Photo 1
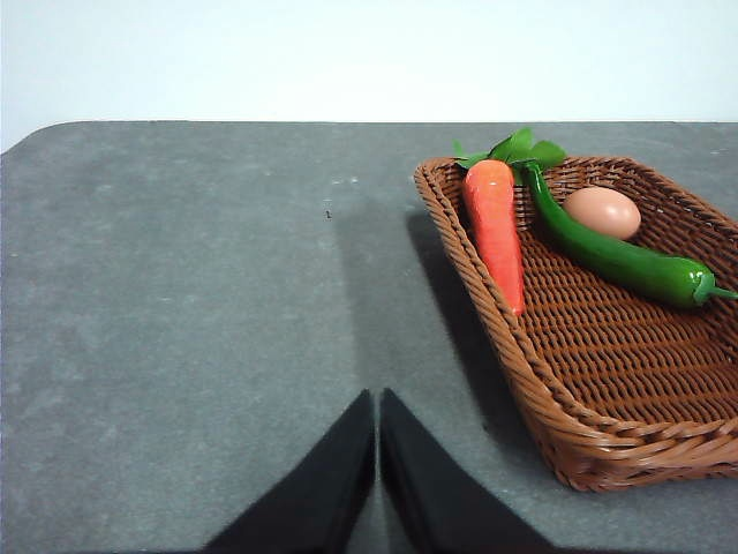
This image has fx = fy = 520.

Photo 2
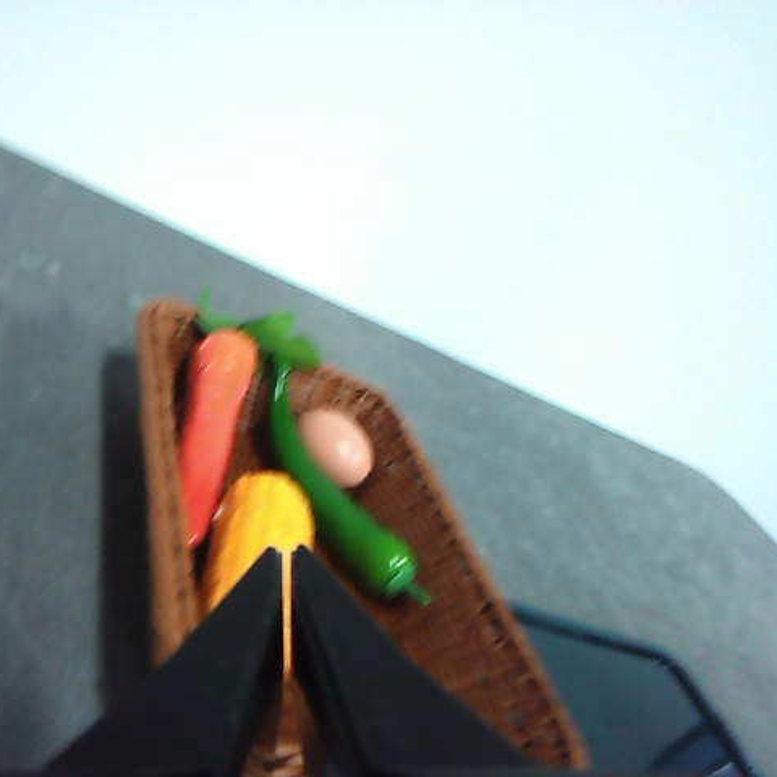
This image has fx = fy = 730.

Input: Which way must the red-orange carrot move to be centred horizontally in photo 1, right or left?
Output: left
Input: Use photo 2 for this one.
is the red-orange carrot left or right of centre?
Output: left
